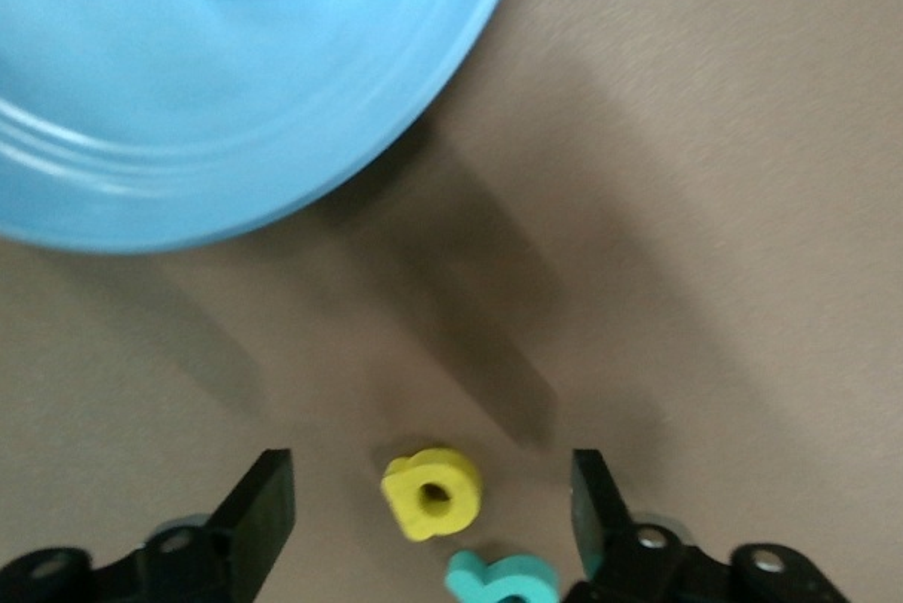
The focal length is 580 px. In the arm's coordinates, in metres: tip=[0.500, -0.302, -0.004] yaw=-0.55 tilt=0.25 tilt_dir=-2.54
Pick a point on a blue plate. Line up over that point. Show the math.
Blue plate: pixel (174, 104)
Going straight down, the gripper lands at: (432, 470)
Offset right in the image ≈ -0.060 m
Offset up in the image ≈ 0.103 m
Image right, in the arm's axes = (cos(yaw), sin(yaw)) = (cos(-0.55), sin(-0.55)) = (0.853, -0.523)
Image up, in the arm's axes = (-sin(yaw), cos(yaw)) = (0.523, 0.853)
Move = offset right × image right + offset up × image up = -0.060 × (0.853, -0.523) + 0.103 × (0.523, 0.853) = (0.003, 0.119) m
Goal = tip + move = (0.500, -0.302) + (0.003, 0.119) = (0.503, -0.183) m
Distance to move = √(0.003² + 0.119²) = 0.119 m
Already lined up (within 0.02 m)? 0.119 ≥ 0.02, so no
